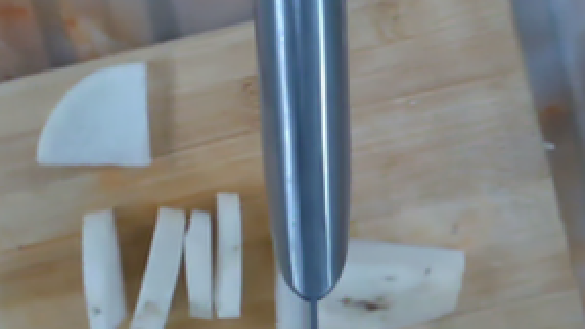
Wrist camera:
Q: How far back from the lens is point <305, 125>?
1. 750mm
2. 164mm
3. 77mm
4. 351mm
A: 2
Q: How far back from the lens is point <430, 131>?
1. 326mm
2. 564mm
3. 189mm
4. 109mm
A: 1
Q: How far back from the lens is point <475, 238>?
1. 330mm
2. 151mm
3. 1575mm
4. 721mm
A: 1
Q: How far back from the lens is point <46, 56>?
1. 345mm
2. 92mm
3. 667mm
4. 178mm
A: 1
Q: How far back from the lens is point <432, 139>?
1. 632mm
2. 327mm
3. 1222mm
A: 2
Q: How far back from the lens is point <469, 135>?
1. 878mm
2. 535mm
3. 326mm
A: 3
